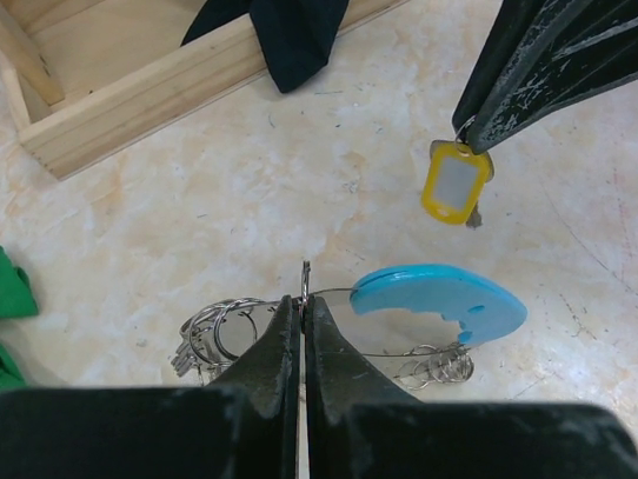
From the viewpoint of this photo, the yellow-headed key at pixel (456, 184) is 170 millimetres away.
The distance from the camera to the spot at pixel (558, 120) is 352 millimetres.
From the lens, the spot at pixel (482, 200) is about 329 millimetres away.
Between the spot at pixel (602, 99) and the spot at pixel (127, 406), the one more in the foreground is the spot at pixel (127, 406).
The spot at pixel (314, 345) is at a depth of 102 millimetres.
The nearer to the camera, of the spot at pixel (132, 264) and the spot at pixel (444, 175), is the spot at pixel (444, 175).
The yellow-headed key at pixel (456, 184) and the spot at pixel (558, 120) sit about 234 millimetres from each other.
